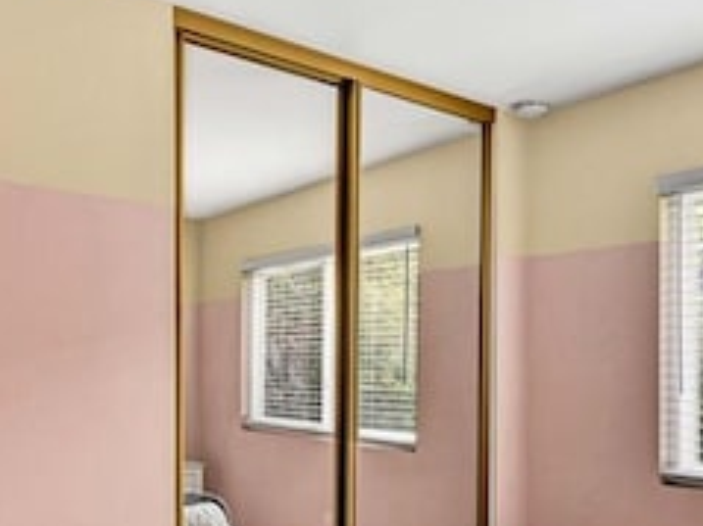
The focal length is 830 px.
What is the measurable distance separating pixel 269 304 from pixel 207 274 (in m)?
0.30

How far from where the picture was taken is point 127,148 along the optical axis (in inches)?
103

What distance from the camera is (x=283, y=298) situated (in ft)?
10.2

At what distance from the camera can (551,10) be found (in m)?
2.77

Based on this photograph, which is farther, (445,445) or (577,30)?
(445,445)

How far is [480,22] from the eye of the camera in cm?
288

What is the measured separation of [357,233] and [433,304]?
0.50 meters

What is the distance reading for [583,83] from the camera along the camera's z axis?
11.2 feet

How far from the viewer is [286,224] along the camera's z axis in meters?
3.19

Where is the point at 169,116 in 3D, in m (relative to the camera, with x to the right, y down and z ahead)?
(-0.57, -0.45, 2.72)

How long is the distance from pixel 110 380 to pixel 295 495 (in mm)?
916

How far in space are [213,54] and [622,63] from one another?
4.96ft

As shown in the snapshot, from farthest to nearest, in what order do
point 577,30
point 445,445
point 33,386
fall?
1. point 445,445
2. point 577,30
3. point 33,386

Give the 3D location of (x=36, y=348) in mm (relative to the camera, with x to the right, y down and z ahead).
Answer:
(-886, 251, 2380)

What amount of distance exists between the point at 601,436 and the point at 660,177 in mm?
1067

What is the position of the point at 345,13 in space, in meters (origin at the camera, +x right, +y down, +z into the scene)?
(-0.01, -0.81, 2.84)

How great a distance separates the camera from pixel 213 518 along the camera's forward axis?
284cm

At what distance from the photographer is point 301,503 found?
3069 millimetres

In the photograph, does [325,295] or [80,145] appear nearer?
[80,145]

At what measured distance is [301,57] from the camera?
3.11 metres

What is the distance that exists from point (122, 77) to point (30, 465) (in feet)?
3.90

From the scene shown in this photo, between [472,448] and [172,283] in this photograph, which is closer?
[172,283]

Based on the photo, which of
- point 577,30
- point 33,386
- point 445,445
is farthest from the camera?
point 445,445
